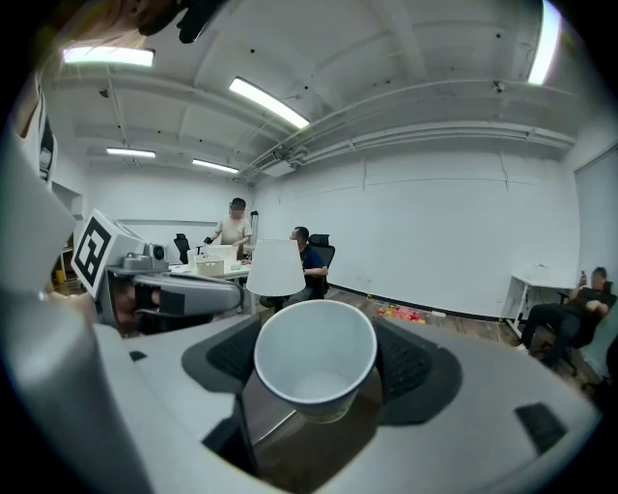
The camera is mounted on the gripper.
Can you see the lamp? Answer yes or no.
=> yes
